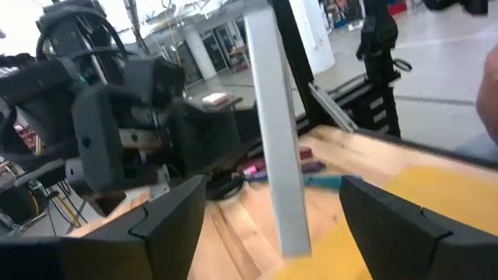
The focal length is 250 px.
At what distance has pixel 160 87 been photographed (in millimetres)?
221

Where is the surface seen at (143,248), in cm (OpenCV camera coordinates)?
(-2.4, 2.4, 5.7)

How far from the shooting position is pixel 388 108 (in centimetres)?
69.2

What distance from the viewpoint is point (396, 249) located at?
0.071 m

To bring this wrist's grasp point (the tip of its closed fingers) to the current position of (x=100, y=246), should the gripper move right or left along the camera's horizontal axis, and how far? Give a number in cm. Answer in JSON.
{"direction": "left", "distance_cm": 3.6}

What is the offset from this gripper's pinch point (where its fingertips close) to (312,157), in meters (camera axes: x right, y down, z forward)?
(0.114, 0.010, 0.404)

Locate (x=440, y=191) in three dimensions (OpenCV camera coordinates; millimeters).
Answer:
(192, 50, 253)

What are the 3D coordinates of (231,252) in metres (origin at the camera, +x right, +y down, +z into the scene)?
(-0.029, 0.159, 0.365)

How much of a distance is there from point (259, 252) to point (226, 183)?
194 millimetres

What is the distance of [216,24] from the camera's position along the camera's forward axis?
4.494 metres

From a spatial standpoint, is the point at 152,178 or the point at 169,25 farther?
the point at 169,25

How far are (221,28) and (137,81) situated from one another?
188.23 inches

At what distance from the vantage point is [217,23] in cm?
450.0

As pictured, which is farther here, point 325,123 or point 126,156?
point 325,123

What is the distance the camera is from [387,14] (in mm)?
615

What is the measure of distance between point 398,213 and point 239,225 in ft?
1.196

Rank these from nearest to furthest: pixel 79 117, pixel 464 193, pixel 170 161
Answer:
pixel 79 117 → pixel 170 161 → pixel 464 193

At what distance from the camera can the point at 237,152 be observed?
19.2 cm

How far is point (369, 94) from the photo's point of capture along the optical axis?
666 mm

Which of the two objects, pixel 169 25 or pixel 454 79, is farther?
pixel 169 25

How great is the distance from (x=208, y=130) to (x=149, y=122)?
0.042 metres

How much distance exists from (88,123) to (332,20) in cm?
526.0

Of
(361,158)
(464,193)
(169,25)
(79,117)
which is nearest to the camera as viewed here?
(79,117)

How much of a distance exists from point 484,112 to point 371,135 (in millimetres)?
236

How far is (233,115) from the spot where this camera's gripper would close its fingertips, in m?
0.093

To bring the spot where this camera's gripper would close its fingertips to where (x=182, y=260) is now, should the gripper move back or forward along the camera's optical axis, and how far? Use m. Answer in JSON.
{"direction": "back", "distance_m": 0.029}

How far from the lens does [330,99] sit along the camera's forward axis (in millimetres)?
586
